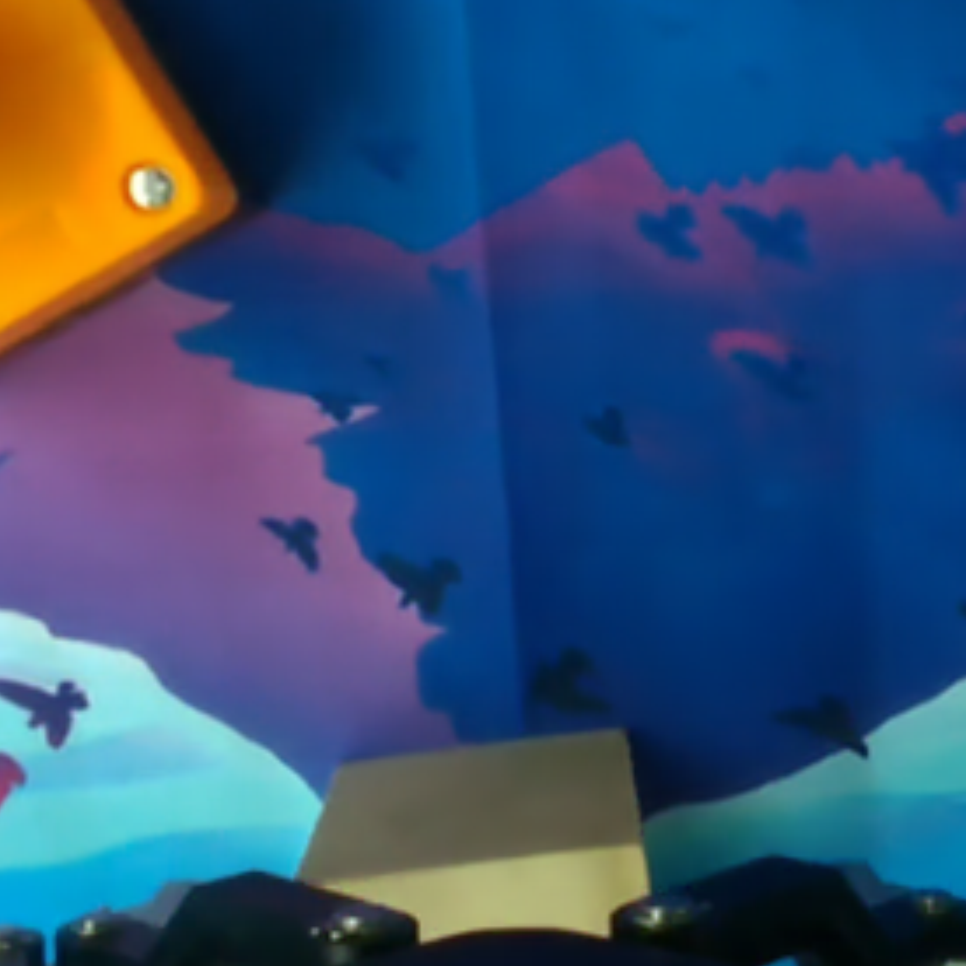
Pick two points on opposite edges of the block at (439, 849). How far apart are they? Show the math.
Actual span ≈ 5.7 cm
Edge pixels: (301, 865), (638, 828)
Span in the image = √((638 - 301)² + (865 - 828)²) = 339 px
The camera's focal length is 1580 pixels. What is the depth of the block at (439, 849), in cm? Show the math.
Depth = focal length × actual span / span in the image = 1580 × 5.7 / 339 = 26.6 cm
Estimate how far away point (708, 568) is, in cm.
31.3
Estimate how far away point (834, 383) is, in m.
0.308
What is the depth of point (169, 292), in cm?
30.3
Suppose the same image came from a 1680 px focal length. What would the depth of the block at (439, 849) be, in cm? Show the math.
Depth = focal length × actual span / span in the image = 1680 × 5.7 / 339 = 28.2 cm
